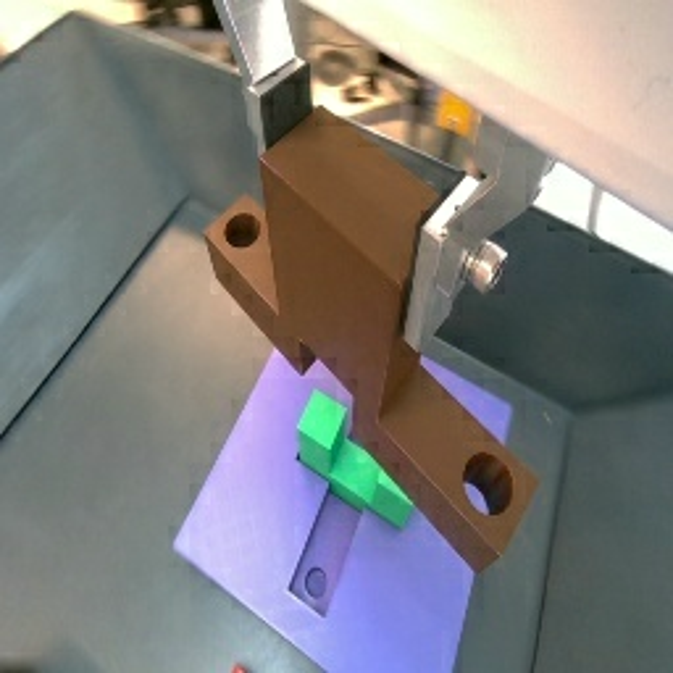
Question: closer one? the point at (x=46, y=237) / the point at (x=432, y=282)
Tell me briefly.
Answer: The closer one is the point at (x=432, y=282).

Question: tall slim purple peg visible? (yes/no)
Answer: no

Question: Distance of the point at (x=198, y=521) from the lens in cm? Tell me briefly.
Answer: Somewhere near 34.6 cm.

